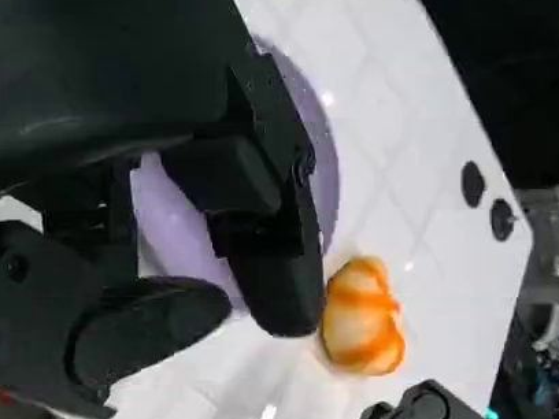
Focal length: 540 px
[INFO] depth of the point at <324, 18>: 0.495 m
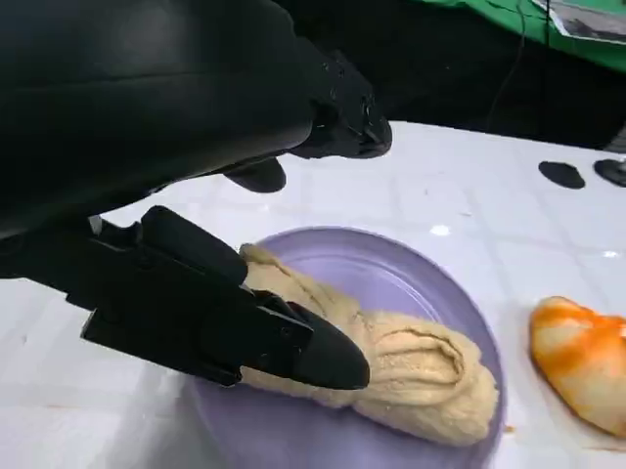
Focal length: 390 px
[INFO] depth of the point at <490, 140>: 0.512 m
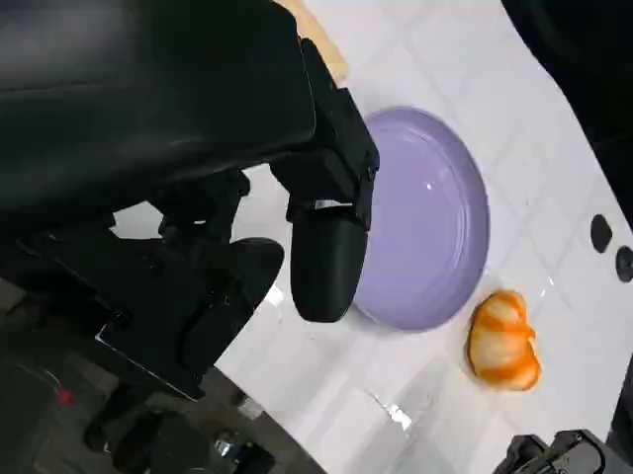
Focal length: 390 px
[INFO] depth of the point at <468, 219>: 0.395 m
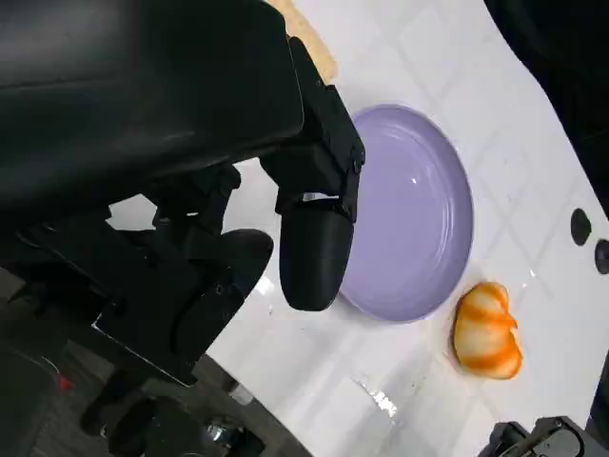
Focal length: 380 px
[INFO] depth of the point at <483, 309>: 0.391 m
